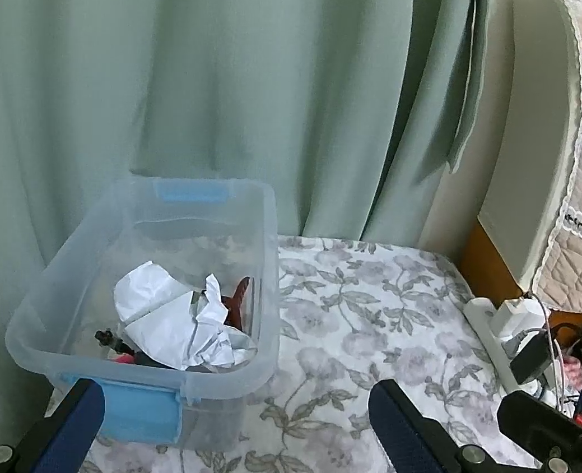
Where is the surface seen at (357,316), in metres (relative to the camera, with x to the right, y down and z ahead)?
(0.098, 0.112, 0.481)

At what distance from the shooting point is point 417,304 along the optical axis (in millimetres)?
520

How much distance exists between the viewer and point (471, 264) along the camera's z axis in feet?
1.95

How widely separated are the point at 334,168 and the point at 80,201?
15.30 inches

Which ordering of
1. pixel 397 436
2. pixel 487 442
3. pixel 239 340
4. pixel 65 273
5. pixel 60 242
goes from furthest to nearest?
1. pixel 60 242
2. pixel 487 442
3. pixel 65 273
4. pixel 239 340
5. pixel 397 436

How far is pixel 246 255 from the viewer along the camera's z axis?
57.3 centimetres

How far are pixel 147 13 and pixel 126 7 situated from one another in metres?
0.04

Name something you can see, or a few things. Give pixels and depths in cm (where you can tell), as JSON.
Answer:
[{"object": "green curtain", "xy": [124, 70], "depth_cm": 40.5}, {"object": "clear plastic container", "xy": [147, 216]}, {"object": "floral quilt", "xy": [348, 328], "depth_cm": 45.7}]

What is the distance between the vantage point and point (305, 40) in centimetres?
44.4

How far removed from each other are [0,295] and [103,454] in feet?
0.88

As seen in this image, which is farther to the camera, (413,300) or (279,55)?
(413,300)

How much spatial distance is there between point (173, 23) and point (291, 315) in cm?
43.6

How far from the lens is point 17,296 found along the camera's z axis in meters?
0.37

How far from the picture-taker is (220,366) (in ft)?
0.68

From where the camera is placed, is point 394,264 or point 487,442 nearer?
point 487,442

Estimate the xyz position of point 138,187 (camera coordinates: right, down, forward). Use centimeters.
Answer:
(-19.6, -6.9, 41.6)

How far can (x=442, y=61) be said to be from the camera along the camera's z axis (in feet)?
1.38

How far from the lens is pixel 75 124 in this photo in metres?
0.38
